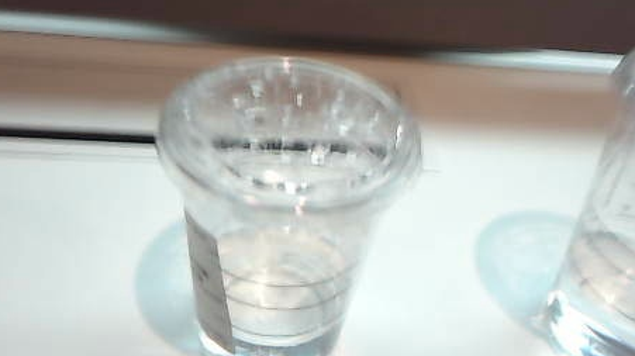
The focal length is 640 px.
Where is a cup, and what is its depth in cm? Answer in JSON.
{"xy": [286, 152], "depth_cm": 24.0}
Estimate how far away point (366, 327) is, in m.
0.32
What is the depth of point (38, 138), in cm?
41.2
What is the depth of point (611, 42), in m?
0.57
